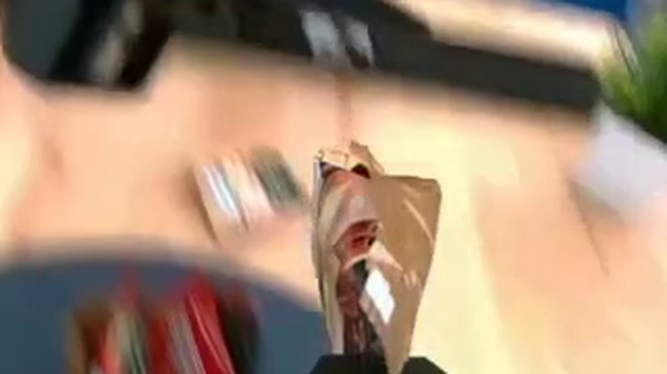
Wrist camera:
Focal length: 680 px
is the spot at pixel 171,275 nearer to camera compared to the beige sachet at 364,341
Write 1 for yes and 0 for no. 0
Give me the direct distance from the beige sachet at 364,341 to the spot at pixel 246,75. 44.9 cm.
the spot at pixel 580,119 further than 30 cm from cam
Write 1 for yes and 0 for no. 1
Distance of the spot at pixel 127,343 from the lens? 26.1 cm.
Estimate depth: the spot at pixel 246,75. 52.7 cm.
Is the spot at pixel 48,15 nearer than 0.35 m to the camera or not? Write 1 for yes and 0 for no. 1
